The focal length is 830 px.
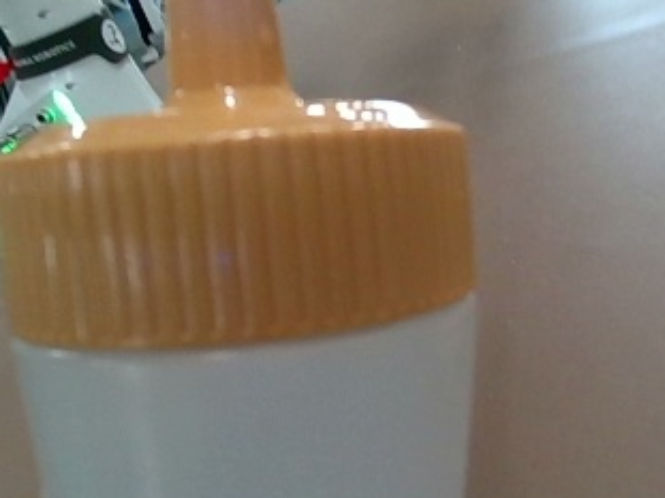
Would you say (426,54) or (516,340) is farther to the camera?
(426,54)

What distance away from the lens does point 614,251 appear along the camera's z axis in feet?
1.41

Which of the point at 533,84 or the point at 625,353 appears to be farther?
the point at 533,84

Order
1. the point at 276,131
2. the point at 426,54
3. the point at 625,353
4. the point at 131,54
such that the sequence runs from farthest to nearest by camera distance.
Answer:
the point at 131,54
the point at 426,54
the point at 625,353
the point at 276,131

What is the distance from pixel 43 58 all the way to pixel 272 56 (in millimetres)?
920

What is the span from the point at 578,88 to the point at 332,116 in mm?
622

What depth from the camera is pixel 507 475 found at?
31.4 centimetres

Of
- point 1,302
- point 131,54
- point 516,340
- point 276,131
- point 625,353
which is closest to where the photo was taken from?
point 276,131

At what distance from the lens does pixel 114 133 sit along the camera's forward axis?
79mm

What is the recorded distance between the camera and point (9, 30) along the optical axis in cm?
94.0

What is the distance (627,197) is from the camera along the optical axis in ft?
1.56

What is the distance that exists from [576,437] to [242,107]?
0.27 metres

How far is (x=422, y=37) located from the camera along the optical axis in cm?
97.7

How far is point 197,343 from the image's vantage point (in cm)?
7.8

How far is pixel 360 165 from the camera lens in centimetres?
7.9

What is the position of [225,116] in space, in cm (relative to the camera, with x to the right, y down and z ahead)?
(-1.0, -1.3, 8.2)

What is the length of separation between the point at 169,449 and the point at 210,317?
1.4 centimetres

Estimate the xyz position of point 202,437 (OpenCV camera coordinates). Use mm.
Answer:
(-12, 18, 79)

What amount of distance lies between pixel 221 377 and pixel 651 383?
292mm

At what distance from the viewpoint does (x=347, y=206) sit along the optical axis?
0.08 metres

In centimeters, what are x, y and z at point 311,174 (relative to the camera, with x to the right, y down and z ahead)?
(-0.2, -0.7, 7.7)

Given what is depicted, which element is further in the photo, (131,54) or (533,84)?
(131,54)

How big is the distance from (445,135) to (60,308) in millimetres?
42
